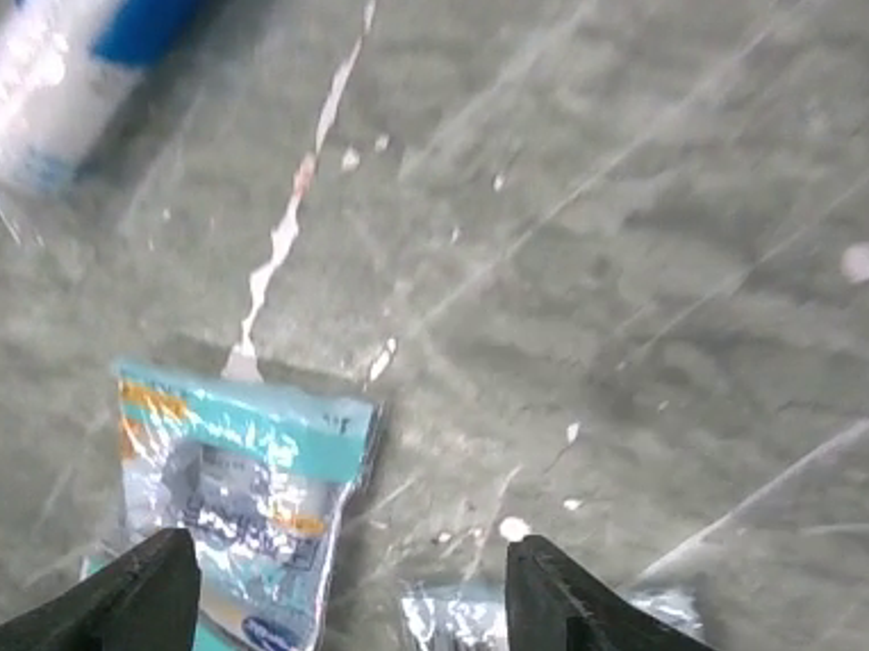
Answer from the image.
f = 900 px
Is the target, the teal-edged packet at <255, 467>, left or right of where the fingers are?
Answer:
Left.
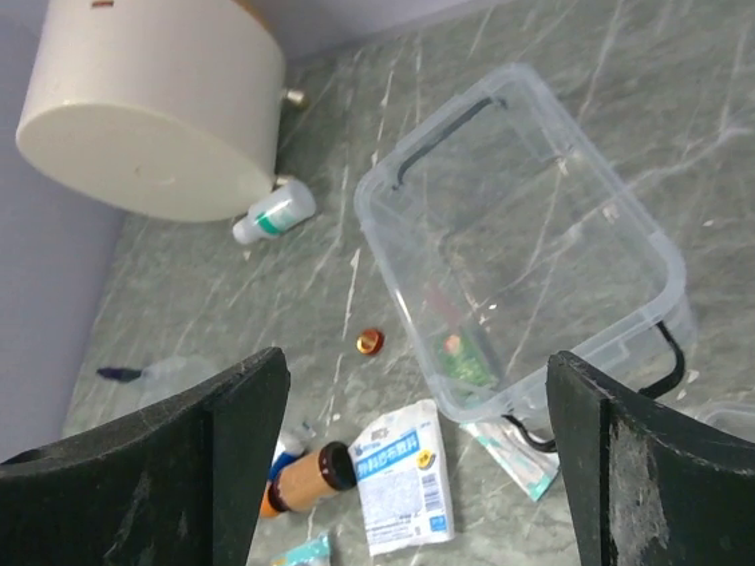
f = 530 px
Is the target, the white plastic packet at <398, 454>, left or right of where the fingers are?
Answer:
Left.
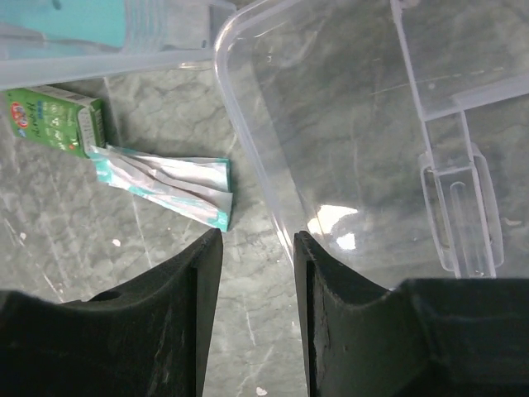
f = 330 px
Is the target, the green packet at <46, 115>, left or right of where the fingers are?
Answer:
Left.
